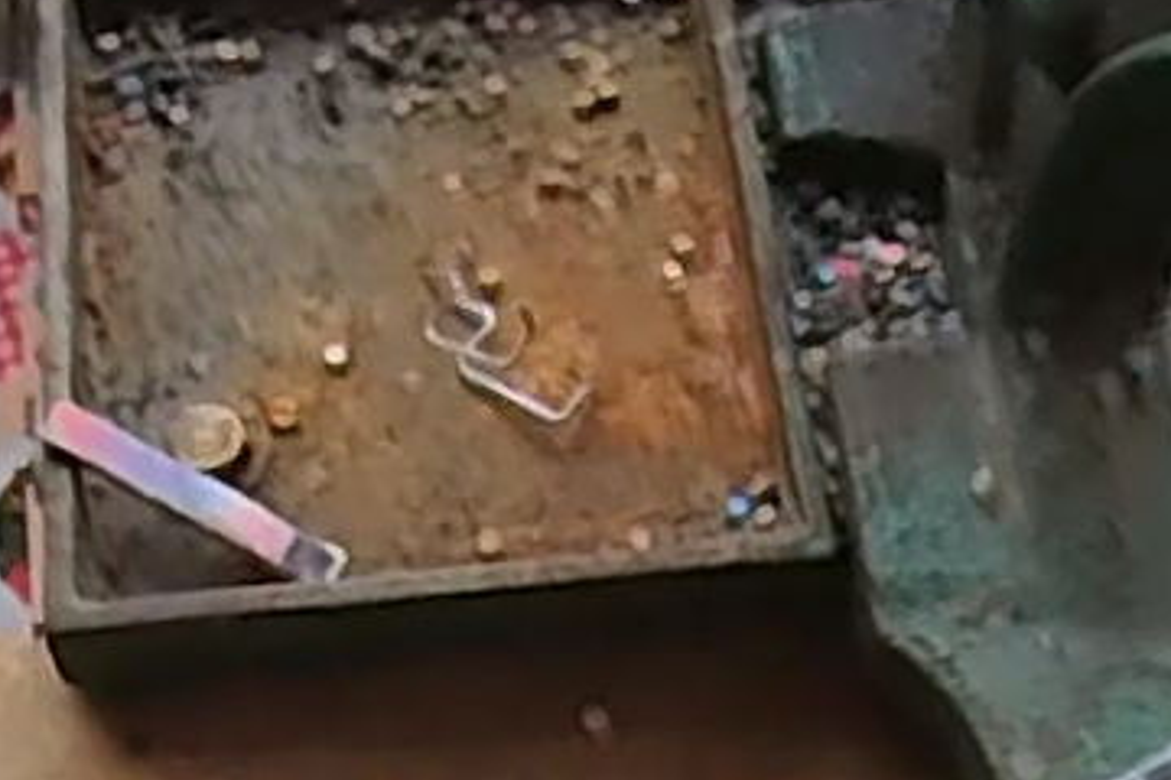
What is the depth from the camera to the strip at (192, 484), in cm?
36.1
